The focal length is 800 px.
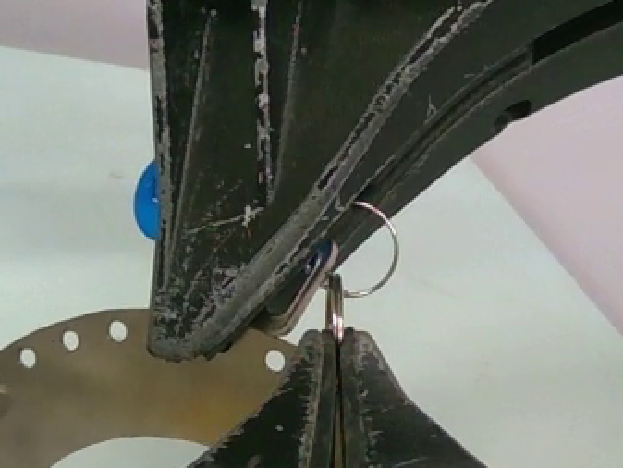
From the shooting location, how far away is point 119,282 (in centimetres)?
53.3

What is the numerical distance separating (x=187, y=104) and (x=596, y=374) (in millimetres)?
623

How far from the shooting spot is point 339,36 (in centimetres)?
14.8

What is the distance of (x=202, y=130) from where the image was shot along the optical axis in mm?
156

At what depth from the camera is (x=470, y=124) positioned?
15.0 cm

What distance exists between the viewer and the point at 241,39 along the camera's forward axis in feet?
0.510

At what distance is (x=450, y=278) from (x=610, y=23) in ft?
1.921

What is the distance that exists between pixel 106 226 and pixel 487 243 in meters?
0.395

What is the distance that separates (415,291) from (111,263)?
0.856 feet

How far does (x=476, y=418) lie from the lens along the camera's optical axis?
0.579 meters

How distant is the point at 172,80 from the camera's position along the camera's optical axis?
156 millimetres

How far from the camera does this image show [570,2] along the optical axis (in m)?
0.131

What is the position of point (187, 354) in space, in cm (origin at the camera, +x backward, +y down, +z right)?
(-15.0, 2.3, -2.3)

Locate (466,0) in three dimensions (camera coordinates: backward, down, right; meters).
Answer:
(-0.127, -0.037, 0.025)

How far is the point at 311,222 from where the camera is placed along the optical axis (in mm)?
142

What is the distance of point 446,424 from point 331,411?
1.575 feet

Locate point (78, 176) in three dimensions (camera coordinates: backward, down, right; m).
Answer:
(-0.604, -0.042, -0.174)

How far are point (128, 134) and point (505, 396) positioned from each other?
376 millimetres
